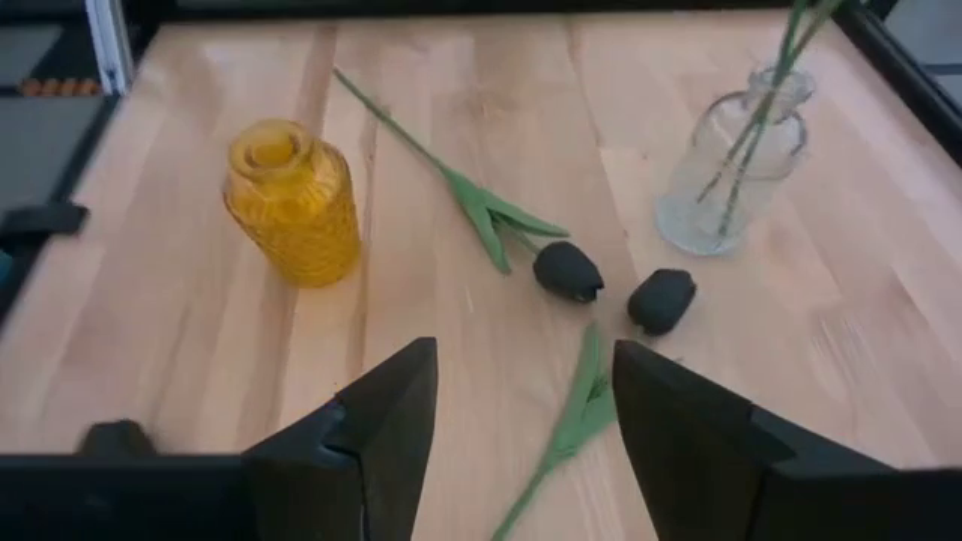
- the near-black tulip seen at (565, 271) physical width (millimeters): 31
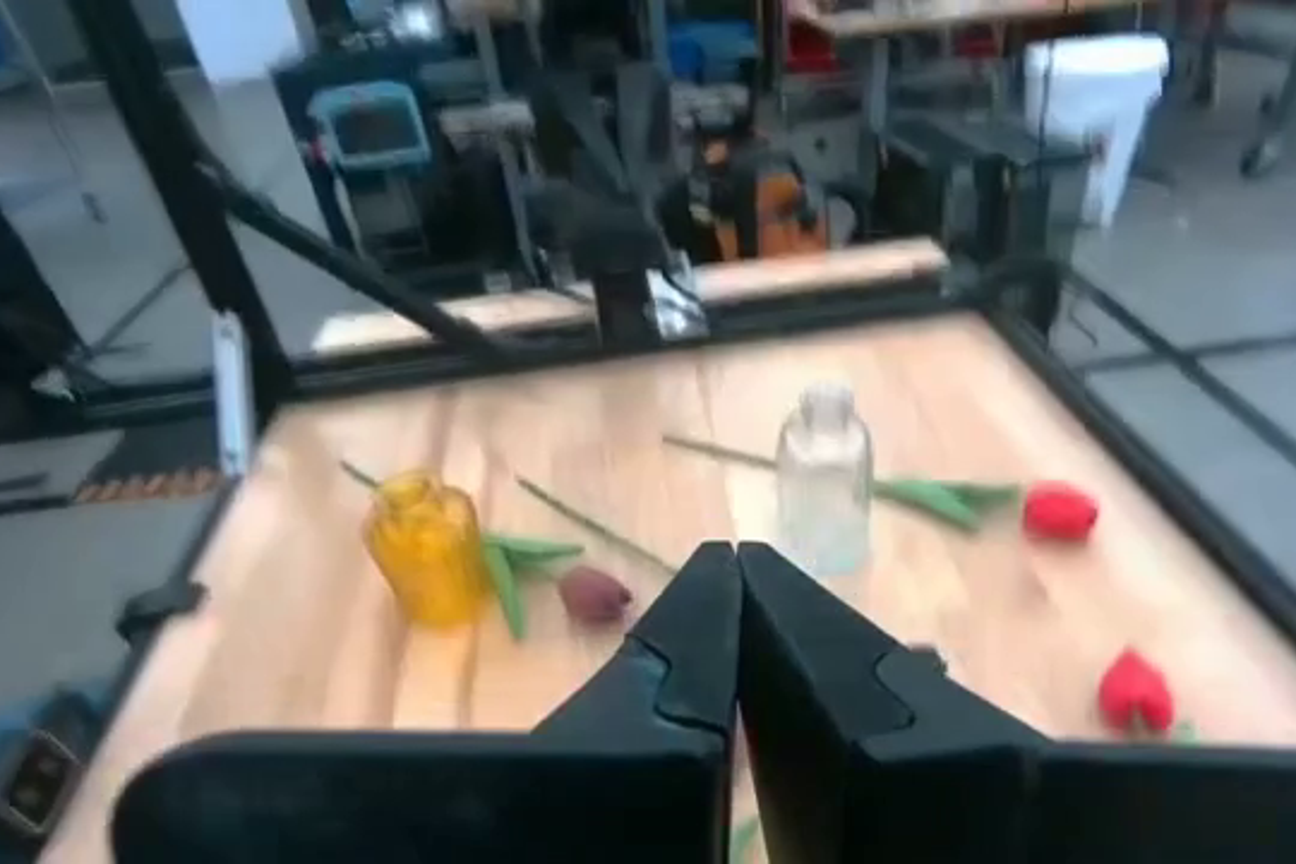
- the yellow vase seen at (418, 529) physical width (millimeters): 67
